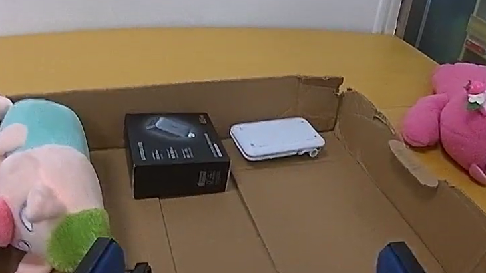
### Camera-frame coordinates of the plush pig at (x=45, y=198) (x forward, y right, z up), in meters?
(0.273, -0.151, -0.050)

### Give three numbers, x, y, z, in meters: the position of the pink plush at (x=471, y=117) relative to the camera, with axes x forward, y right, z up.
(0.492, 0.298, 0.019)

